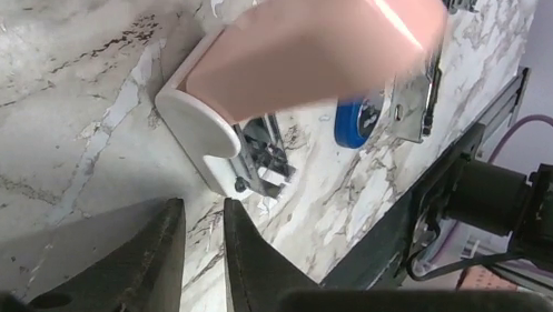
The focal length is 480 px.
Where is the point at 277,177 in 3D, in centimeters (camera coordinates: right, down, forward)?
(0.0, 0.7, 15.3)

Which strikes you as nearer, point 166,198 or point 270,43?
point 270,43

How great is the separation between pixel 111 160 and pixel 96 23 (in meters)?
0.035

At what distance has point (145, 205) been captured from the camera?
13.8cm

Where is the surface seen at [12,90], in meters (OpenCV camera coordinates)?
(-0.053, -0.013, 0.092)

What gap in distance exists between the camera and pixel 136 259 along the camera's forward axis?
9.3cm

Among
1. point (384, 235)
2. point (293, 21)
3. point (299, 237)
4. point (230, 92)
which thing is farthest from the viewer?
point (384, 235)

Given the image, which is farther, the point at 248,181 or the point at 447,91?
the point at 447,91

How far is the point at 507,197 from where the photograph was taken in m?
0.450

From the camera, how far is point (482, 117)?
0.574 m

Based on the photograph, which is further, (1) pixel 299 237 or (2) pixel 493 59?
(2) pixel 493 59

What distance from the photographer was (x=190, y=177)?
15.2cm

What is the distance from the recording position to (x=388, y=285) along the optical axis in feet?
1.429

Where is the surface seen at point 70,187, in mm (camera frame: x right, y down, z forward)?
(-50, 8, 112)

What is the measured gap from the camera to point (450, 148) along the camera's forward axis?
482 millimetres

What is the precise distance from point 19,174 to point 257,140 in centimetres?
6.5

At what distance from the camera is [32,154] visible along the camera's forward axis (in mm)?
101

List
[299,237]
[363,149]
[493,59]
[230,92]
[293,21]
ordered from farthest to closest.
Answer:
1. [493,59]
2. [363,149]
3. [299,237]
4. [230,92]
5. [293,21]

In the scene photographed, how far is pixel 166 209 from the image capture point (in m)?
0.130

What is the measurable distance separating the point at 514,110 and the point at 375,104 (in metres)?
0.577

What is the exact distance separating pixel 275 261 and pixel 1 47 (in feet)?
0.221

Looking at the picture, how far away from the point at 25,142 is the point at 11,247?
0.082ft

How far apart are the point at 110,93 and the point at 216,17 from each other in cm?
4.1
